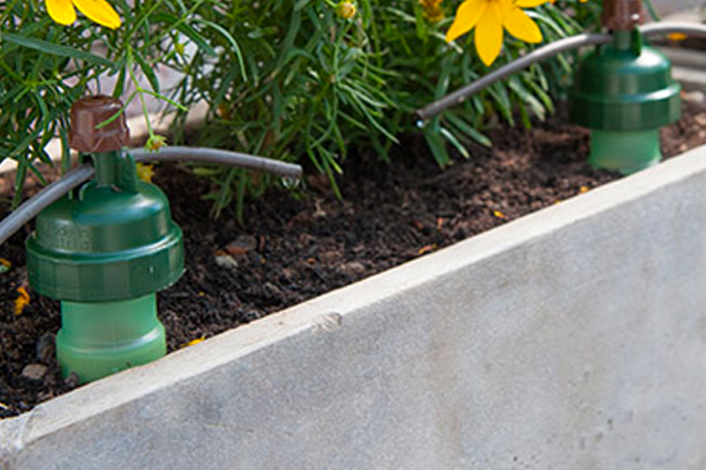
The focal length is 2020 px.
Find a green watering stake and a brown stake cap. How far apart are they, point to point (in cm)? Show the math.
Green watering stake: at (106, 252), depth ≈ 53.1 cm
Brown stake cap: at (93, 128), depth ≈ 52.8 cm
Offset in the image plane ≈ 3.3 cm
Depth offset = 53.1 − 52.8 = 0.3 cm
Straight-line distance = √(offset in the image plane² + depth offset²) = √(3.3² + 0.3²) = 3.3 cm
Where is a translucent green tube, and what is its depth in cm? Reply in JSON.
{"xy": [107, 337], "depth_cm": 54.2}
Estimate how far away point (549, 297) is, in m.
0.62
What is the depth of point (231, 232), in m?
0.66
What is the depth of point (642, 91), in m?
0.71
